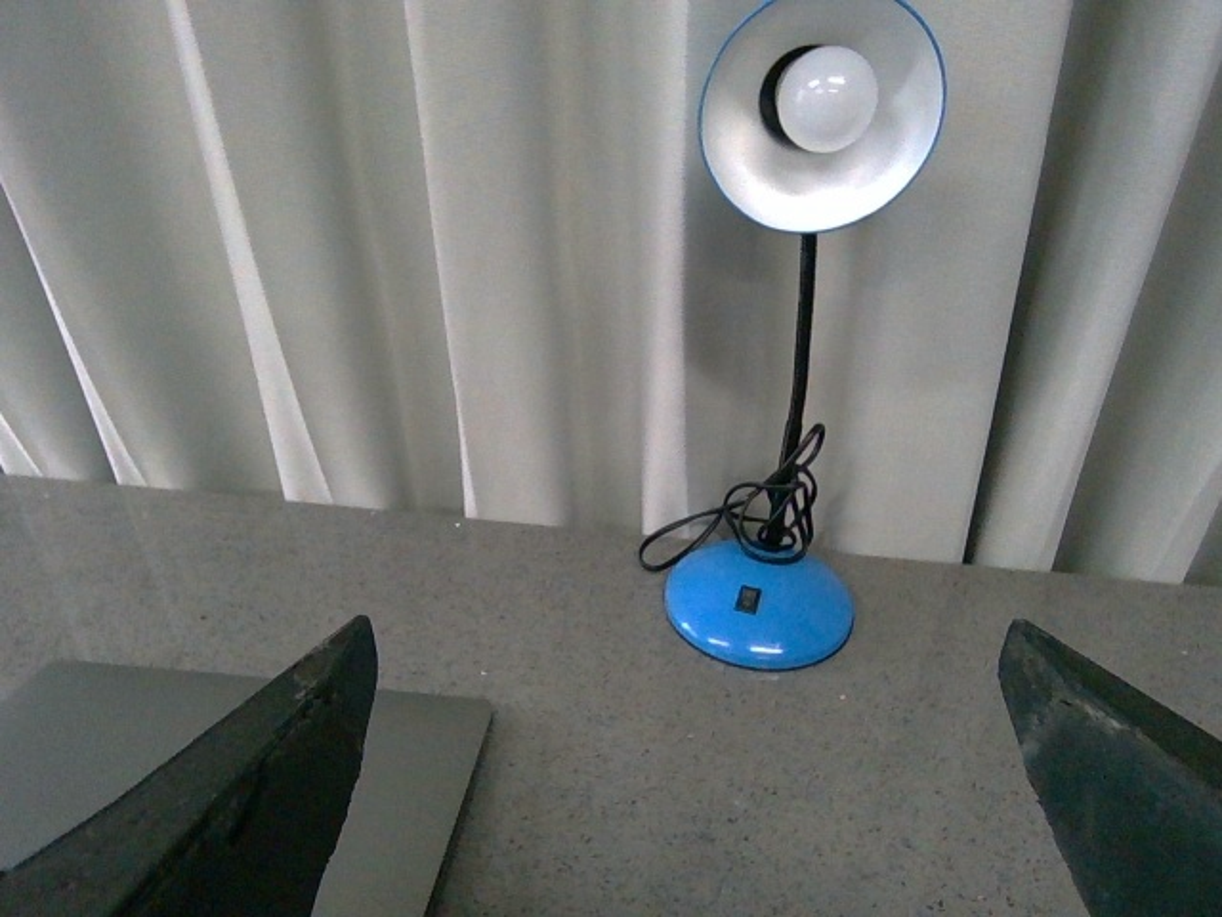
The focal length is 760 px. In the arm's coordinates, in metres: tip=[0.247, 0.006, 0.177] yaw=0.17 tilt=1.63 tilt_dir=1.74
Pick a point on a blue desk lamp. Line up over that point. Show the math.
Blue desk lamp: pixel (760, 608)
Where the gripper would land: below the picture
Error right in the picture ≈ 0.089 m
Error up in the picture ≈ 0.347 m
Picture right, in the arm's axes = (cos(yaw), sin(yaw)) = (cos(0.17), sin(0.17)) = (0.986, 0.169)
Picture up, in the arm's axes = (-sin(yaw), cos(yaw)) = (-0.169, 0.986)
Move = error right × picture right + error up × picture up = 0.089 × (0.986, 0.169) + 0.347 × (-0.169, 0.986) = (0.029, 0.357) m
Goal = tip + move = (0.247, 0.006) + (0.029, 0.357) = (0.276, 0.363) m
Distance to move = √(0.029² + 0.357²) = 0.358 m
Lined up to begin with (within 0.02 m)? 0.358 ≥ 0.02, so no
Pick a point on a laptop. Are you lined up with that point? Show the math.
Laptop: pixel (411, 784)
Where the gripper would land: below the picture
Error right in the picture ≈ -0.125 m
Error up in the picture ≈ 0.215 m
Picture right, in the arm's axes = (cos(yaw), sin(yaw)) = (cos(0.17), sin(0.17)) = (0.986, 0.169)
Picture up, in the arm's axes = (-sin(yaw), cos(yaw)) = (-0.169, 0.986)
Move = error right × picture right + error up × picture up = -0.125 × (0.986, 0.169) + 0.215 × (-0.169, 0.986) = (-0.160, 0.191) m
Goal = tip + move = (0.247, 0.006) + (-0.160, 0.191) = (0.087, 0.197) m
Distance to move = √((-0.160)² + 0.191²) = 0.249 m
Lined up (within 0.02 m)? 0.249 ≥ 0.02, so no
